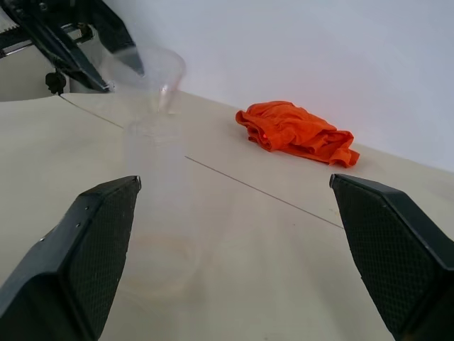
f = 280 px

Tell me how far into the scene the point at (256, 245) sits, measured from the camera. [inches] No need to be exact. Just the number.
12

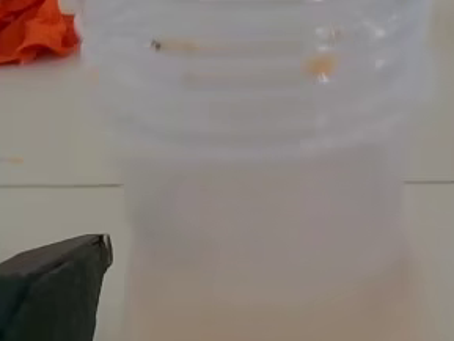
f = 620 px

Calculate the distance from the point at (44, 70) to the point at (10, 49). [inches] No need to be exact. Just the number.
2

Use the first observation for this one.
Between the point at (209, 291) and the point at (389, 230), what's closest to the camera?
point at (389, 230)

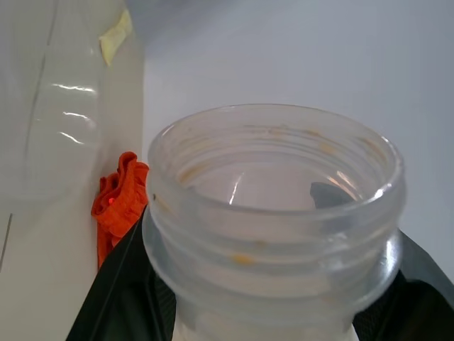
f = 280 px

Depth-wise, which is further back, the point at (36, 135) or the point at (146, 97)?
point at (146, 97)

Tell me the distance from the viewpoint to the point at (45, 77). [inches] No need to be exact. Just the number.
12

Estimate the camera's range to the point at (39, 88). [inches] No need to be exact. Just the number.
12

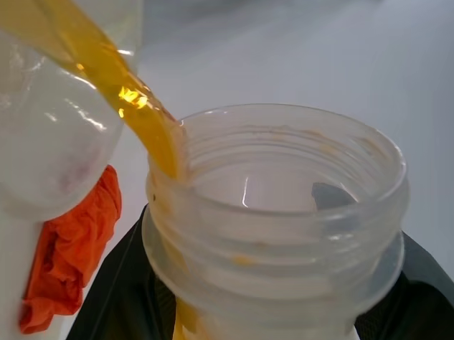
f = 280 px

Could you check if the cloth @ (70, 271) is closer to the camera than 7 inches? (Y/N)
N

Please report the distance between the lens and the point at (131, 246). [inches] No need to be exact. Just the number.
3

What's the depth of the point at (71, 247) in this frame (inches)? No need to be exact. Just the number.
16

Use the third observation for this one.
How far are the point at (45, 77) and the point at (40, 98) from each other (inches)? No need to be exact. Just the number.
1

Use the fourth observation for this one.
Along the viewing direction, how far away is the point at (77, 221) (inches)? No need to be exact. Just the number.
16

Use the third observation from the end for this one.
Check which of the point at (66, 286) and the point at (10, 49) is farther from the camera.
point at (10, 49)

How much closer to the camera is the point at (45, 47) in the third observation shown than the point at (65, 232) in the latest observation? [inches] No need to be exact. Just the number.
3

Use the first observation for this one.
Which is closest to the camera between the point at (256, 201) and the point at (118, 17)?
point at (118, 17)

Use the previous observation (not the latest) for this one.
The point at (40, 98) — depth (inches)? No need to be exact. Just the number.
12

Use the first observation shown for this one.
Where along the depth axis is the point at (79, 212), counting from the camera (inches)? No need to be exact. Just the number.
3

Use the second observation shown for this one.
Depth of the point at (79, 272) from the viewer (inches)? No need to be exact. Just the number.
3

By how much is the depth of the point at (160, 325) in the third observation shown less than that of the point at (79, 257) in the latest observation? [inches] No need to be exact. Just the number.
14

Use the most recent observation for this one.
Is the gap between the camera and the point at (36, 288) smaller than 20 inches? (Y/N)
Y

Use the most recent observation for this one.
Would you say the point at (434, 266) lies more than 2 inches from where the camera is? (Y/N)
Y

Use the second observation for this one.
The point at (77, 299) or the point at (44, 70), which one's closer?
point at (77, 299)

